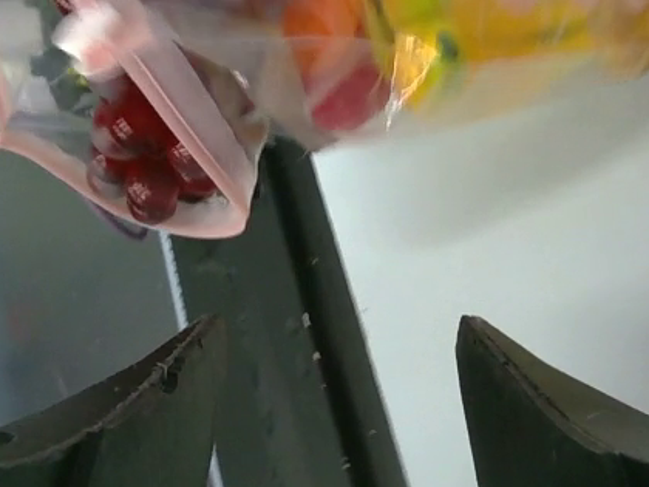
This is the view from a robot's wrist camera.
(1) Tell me the along-axis distance from the gripper's tips to the red fruit at pixel (152, 184).
Solution: 82 millimetres.
(2) how far left or right do the fingers have to go to be in line with the red fruit at pixel (152, 184)
Solution: Left 72 millimetres.
